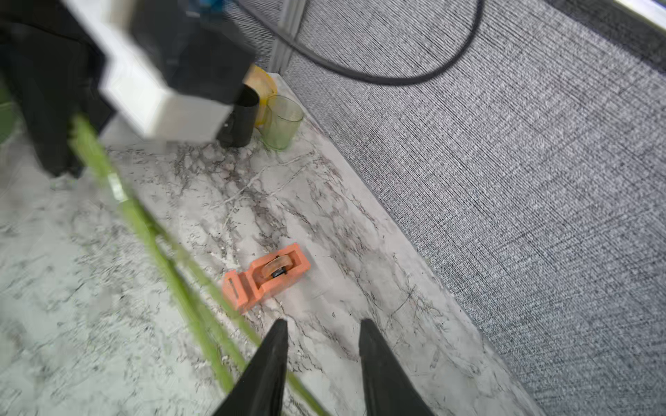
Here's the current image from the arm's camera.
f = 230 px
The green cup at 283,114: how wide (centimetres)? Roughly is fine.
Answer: 7
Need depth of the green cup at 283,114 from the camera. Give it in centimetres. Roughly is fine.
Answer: 53
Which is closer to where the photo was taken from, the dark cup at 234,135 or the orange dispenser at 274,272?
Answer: orange dispenser
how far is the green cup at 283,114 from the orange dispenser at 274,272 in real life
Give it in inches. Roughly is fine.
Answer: 13
